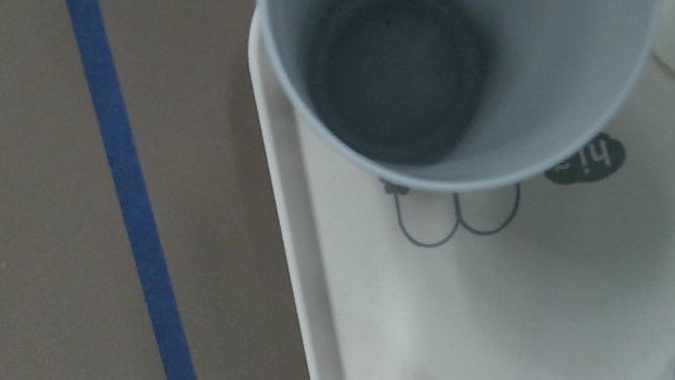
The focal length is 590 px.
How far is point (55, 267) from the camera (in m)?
0.20
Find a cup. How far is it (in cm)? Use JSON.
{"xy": [451, 78], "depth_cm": 19.0}
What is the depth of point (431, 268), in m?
0.20
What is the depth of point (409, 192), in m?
0.20
